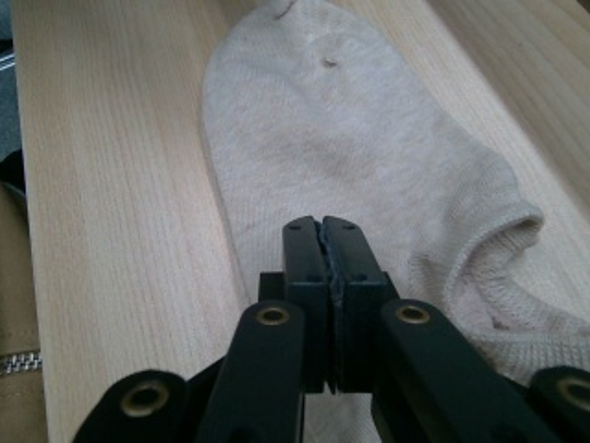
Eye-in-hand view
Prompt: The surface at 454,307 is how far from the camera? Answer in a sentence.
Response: The surface at 454,307 sits 10.1 cm from the camera.

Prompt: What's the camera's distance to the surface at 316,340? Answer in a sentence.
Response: Looking through the camera, the surface at 316,340 is about 7.0 cm away.

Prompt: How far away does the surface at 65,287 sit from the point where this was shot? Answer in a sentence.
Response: From the lens, the surface at 65,287 is about 13.6 cm away.

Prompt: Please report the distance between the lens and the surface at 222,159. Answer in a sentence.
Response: The camera is separated from the surface at 222,159 by 14.3 cm.

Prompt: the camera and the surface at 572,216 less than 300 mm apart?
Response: Yep.

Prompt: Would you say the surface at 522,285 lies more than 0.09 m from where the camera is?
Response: Yep.

